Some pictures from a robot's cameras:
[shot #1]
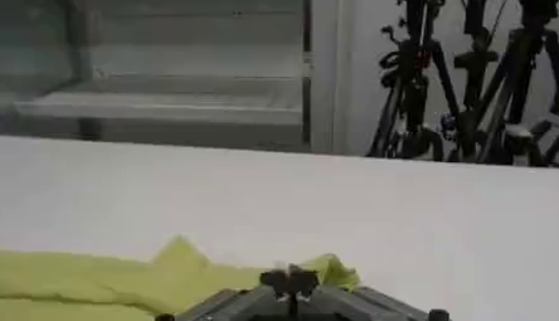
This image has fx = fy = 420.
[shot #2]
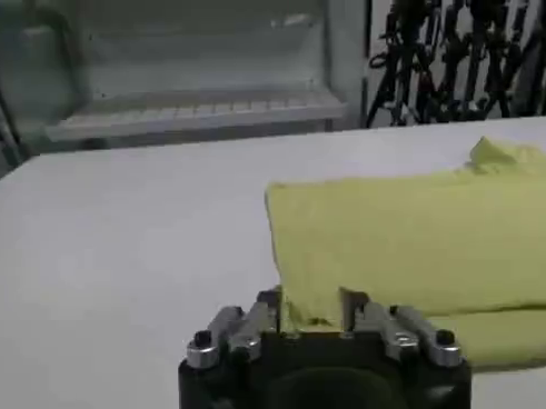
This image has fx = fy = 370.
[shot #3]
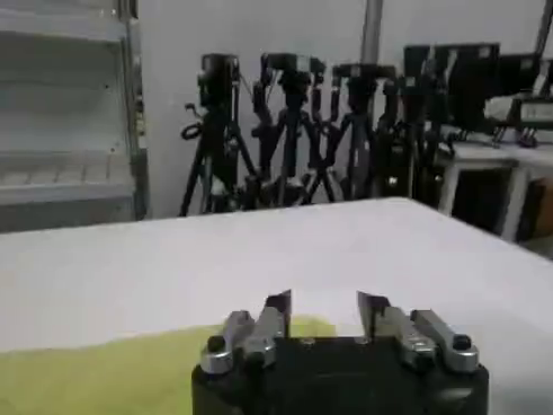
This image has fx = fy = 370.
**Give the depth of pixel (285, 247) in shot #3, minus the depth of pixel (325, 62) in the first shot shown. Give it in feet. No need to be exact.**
-3

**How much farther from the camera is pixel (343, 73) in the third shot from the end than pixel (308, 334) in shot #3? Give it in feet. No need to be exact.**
4

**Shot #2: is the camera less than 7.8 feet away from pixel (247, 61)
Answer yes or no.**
Yes

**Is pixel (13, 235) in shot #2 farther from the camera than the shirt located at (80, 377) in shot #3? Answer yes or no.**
Yes

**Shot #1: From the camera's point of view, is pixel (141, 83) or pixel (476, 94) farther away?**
pixel (141, 83)

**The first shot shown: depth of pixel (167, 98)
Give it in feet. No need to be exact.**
4

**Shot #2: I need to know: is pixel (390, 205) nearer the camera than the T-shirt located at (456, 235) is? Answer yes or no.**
No

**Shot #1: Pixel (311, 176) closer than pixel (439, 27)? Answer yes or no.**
Yes

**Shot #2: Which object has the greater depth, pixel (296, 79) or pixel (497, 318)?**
pixel (296, 79)

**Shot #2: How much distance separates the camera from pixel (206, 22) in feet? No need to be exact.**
4

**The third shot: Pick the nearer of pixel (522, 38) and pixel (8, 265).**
pixel (8, 265)

